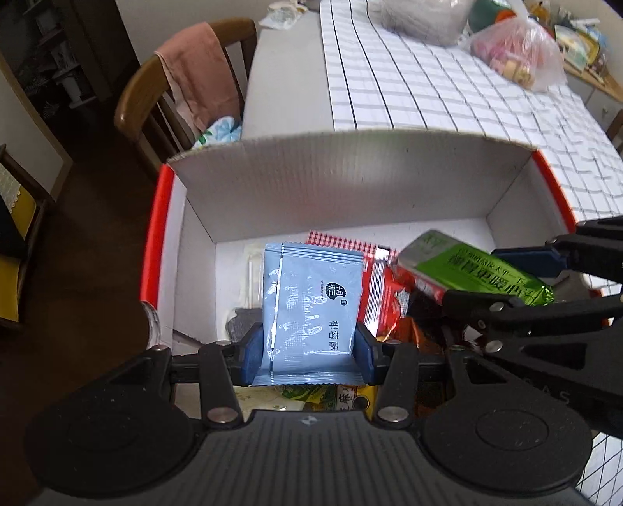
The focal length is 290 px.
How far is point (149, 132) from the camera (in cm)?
47.0
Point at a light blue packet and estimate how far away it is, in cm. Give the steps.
Position in the image: (312, 304)
Edge pixels: (262, 313), (357, 314)
Size in pixels = √((357 - 262)² + (314 - 313)²) = 95 px
Real size ≈ 4.9 cm
Distance from the camera = focal length × real size / size in pixels = 290 × 4.9 / 95 = 15.0 cm
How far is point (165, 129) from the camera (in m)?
0.51
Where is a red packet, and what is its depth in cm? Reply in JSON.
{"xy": [384, 288], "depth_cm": 20.1}
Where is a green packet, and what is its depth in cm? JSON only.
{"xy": [479, 273], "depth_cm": 15.4}
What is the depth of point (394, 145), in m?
0.18
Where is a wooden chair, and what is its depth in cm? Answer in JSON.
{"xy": [146, 89], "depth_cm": 40.9}
